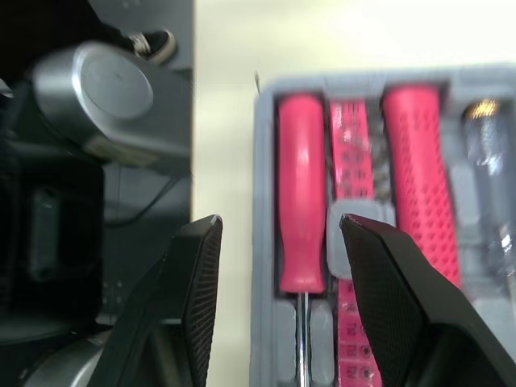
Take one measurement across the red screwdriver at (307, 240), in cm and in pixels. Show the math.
Physical span ≈ 1.8 cm
Edges: (282, 240), (322, 240)
Apparent span = 322 - 282 = 40 px
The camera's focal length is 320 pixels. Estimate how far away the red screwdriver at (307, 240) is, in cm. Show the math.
Depth = focal length · physical span / apparent span = 320 · 1.8 / 40 = 14.4 cm
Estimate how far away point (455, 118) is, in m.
0.147
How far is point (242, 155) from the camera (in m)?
0.167
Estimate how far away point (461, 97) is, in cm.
14.2
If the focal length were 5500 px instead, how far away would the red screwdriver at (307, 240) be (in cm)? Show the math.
Depth = focal length · physical span / apparent span = 5500 · 1.8 / 40 = 247.5 cm
